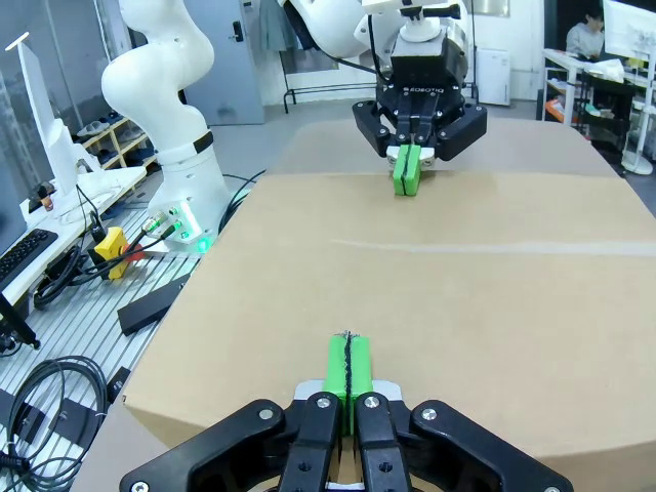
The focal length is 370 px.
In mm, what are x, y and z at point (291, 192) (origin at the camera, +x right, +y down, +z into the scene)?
(-32, -54, 313)

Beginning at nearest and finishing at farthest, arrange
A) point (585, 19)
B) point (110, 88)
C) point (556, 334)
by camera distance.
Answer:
point (556, 334) < point (110, 88) < point (585, 19)

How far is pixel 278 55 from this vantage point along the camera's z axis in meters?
3.742

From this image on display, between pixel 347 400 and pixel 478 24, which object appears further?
pixel 478 24

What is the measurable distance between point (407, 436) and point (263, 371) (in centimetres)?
8.7

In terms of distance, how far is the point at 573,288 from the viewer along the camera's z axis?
167mm

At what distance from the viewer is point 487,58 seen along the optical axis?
3158 millimetres

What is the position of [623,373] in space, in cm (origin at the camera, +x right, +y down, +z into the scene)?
(13.1, 5.3, 12.2)

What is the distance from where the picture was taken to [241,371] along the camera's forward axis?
162 millimetres

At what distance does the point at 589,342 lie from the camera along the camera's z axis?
0.458 feet

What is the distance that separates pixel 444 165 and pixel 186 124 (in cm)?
44.3

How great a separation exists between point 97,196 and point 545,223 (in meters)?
0.991

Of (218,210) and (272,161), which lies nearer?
(218,210)

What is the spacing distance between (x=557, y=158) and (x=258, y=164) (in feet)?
8.422

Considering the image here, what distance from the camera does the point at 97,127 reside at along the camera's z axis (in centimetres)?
247.2

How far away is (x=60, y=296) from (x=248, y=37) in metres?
3.392

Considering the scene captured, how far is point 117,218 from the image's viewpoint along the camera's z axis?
2.827 feet

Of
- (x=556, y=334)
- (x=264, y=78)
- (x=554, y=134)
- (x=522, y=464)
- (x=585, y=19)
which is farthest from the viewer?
(x=264, y=78)

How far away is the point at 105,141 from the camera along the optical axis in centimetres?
263.7

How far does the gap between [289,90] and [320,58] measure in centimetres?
52.6

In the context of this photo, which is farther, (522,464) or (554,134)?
(554,134)

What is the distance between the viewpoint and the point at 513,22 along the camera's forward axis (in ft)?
9.803

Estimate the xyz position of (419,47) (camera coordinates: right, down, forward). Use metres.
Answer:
(0.082, -0.189, 0.296)
